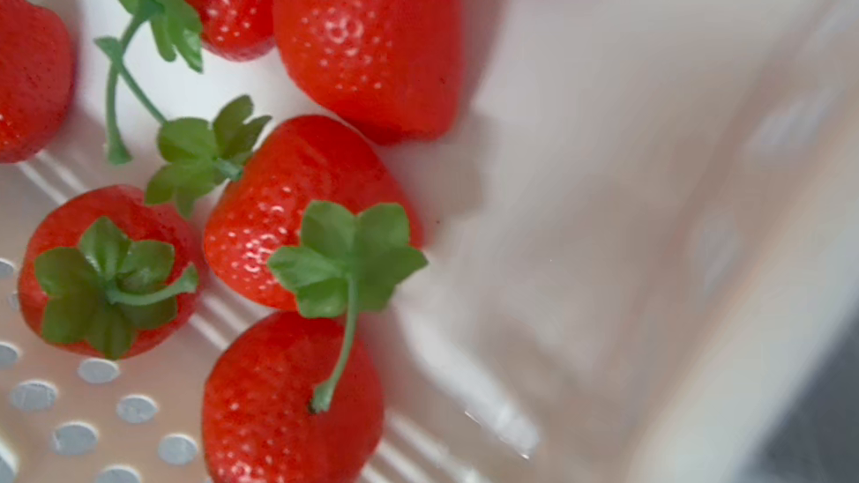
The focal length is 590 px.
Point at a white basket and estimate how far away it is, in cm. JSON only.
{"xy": [739, 80], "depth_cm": 11.2}
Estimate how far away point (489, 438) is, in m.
0.136
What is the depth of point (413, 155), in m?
0.138
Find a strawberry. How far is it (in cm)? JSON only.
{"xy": [110, 278], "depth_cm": 14.3}
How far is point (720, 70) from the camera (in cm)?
11.3
